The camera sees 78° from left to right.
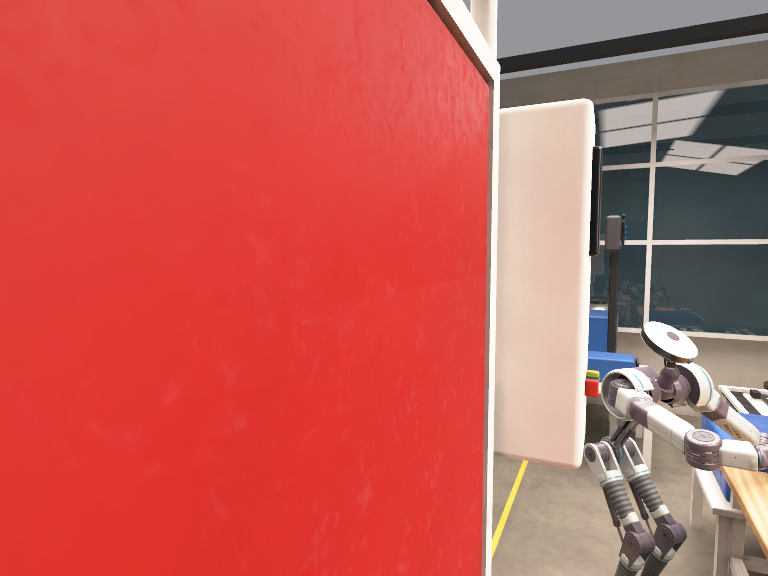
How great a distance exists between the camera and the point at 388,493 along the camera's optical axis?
0.59 meters

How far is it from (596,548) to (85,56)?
140.79 inches

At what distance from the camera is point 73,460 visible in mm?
235

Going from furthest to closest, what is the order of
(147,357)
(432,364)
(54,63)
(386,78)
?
(432,364) → (386,78) → (147,357) → (54,63)

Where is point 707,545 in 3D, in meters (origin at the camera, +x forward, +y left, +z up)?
(3.011, -2.048, -1.630)

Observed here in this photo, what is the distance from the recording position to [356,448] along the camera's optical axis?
20.06 inches

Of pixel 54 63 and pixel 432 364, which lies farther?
pixel 432 364

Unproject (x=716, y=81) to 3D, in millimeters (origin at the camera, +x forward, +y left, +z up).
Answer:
(5052, -3532, 2193)

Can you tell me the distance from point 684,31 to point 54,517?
19.159ft

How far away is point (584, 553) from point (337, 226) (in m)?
3.26

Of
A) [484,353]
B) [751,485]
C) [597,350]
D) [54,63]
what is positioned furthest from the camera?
[597,350]

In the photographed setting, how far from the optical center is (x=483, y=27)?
1119 mm

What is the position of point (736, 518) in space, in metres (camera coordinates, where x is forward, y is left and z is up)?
(2.400, -1.779, -1.163)

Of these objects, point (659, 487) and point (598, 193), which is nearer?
point (598, 193)

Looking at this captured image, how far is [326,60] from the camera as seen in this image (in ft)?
1.42

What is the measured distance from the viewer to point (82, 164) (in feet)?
0.77

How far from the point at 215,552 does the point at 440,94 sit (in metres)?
0.65

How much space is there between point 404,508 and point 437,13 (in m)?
0.72

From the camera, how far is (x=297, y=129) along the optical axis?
395mm

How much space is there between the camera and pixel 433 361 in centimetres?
73.3

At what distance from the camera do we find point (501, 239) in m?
1.14

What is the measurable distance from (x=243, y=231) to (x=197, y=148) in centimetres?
6.5
